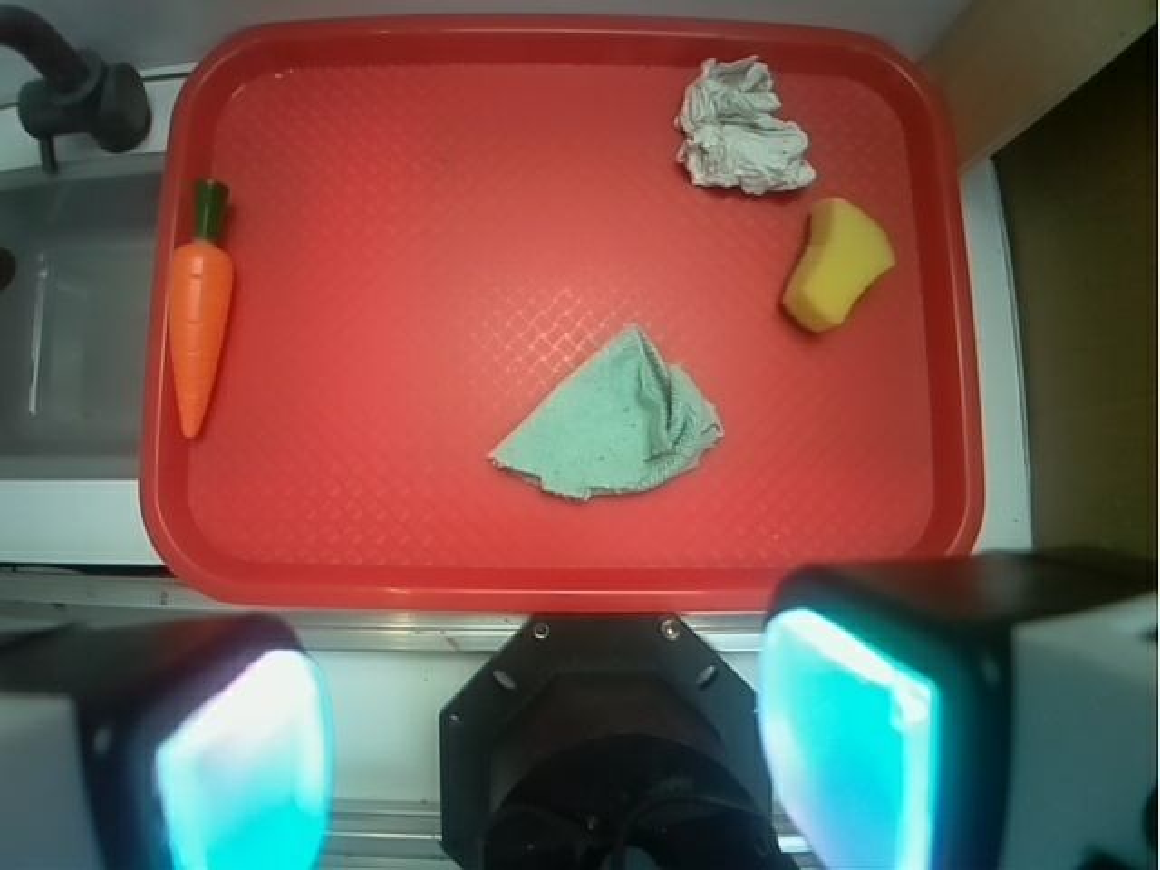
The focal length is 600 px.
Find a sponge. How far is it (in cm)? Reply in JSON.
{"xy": [836, 265], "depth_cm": 27.9}
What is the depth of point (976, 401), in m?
0.29
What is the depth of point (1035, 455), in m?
0.30
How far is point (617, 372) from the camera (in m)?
0.29
